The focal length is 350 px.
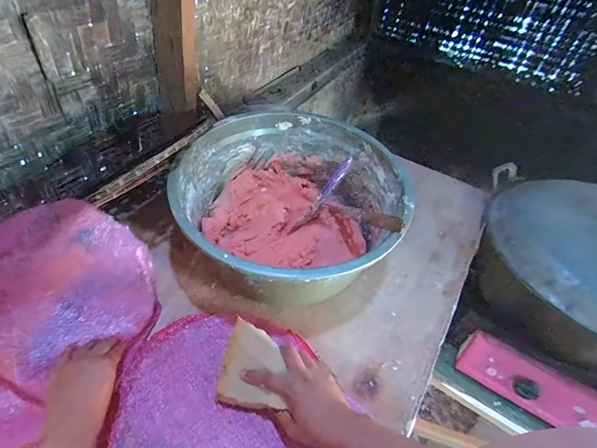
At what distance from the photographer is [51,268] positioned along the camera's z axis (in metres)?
0.49

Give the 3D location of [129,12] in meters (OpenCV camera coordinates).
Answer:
(-0.366, -0.456, 0.719)

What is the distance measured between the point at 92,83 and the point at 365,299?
2.396 ft

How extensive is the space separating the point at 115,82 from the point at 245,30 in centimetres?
48.9

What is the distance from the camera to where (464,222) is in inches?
32.32

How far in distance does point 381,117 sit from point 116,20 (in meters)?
1.47

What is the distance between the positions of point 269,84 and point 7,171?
957mm

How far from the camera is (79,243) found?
1.660ft

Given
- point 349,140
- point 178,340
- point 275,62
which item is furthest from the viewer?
point 275,62

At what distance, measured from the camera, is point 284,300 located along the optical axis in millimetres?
631

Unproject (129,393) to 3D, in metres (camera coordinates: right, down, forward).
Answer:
(-0.243, 0.243, 0.477)

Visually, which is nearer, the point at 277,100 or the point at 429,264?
the point at 429,264

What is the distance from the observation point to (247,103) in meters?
1.29

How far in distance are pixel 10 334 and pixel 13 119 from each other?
0.42 meters

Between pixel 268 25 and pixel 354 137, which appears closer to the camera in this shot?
pixel 354 137

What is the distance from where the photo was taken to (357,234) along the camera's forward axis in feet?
2.36

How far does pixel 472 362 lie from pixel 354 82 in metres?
1.43

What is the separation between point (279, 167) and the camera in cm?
82.3

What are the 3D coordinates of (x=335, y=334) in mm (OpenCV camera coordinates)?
(60, 186, 599)

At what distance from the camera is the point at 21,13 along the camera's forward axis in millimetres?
546

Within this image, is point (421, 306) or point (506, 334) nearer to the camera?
point (421, 306)

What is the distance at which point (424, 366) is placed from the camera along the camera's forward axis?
1.917ft

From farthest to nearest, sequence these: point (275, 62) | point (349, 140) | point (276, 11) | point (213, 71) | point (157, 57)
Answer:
point (275, 62) → point (276, 11) → point (213, 71) → point (157, 57) → point (349, 140)
